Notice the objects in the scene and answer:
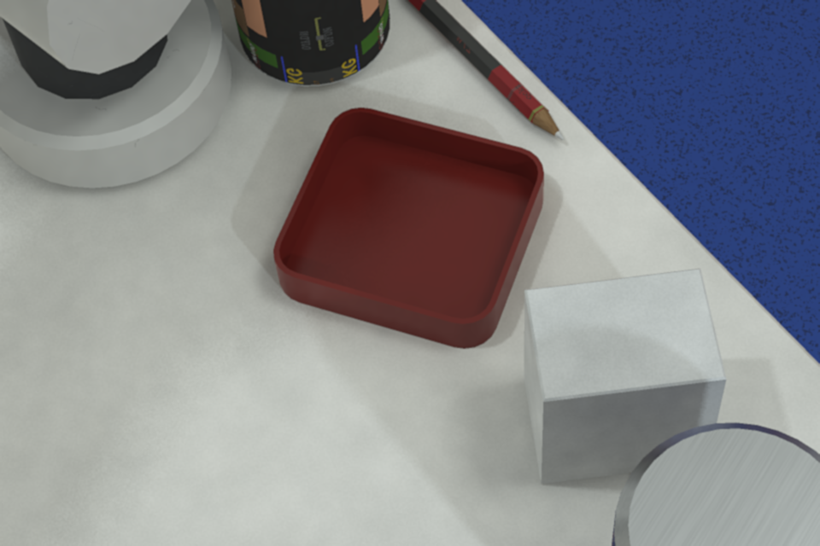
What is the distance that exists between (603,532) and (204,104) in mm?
240

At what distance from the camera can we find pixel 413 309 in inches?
25.66

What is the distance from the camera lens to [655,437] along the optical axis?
60.8cm

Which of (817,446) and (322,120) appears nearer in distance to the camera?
(817,446)

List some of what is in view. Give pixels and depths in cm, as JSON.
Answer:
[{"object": "box", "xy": [617, 370], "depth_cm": 57.8}]

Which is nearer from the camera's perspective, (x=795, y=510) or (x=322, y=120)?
(x=795, y=510)

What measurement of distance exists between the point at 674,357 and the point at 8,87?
0.299 meters

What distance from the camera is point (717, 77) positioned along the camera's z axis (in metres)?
1.522

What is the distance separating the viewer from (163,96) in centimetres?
69.2

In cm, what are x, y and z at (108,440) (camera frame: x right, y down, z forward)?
(-11.5, 6.4, 65.2)

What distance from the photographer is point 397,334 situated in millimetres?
669

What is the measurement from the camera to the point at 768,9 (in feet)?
5.111

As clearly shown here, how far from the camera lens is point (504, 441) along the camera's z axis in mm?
643

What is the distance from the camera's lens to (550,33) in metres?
1.557

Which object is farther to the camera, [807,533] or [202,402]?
[202,402]

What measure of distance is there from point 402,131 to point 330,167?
0.034 metres

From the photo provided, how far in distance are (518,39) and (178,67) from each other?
887 mm

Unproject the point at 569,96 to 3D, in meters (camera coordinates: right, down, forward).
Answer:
(0.142, -0.157, 1.519)
